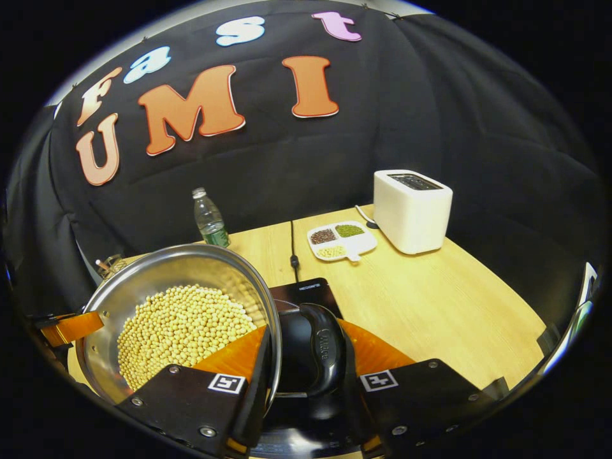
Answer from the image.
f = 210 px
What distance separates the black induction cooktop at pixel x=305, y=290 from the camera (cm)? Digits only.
31.2
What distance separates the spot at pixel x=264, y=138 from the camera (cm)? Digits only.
58.9
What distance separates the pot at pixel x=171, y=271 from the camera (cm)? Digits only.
21.6
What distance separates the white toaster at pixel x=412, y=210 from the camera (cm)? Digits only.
34.8
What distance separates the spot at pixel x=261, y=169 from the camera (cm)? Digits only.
64.3
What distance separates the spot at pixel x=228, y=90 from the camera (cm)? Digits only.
46.2
